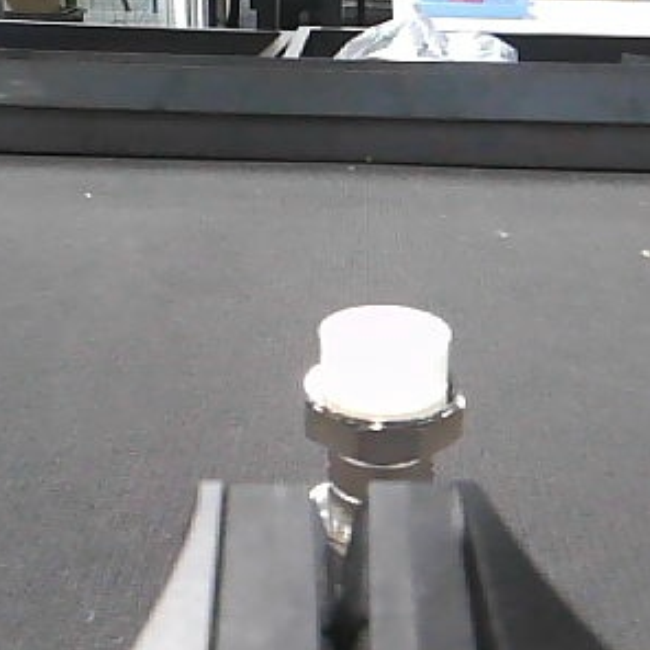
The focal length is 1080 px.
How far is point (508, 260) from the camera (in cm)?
69.6
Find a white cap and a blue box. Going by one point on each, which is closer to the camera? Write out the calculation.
White cap: pixel (380, 370), depth: about 27.6 cm
Blue box: pixel (495, 1), depth: about 218.4 cm
Depths: 27.6 < 218.4
Closer to the camera: white cap
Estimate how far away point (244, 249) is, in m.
0.708
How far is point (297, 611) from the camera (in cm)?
8.9
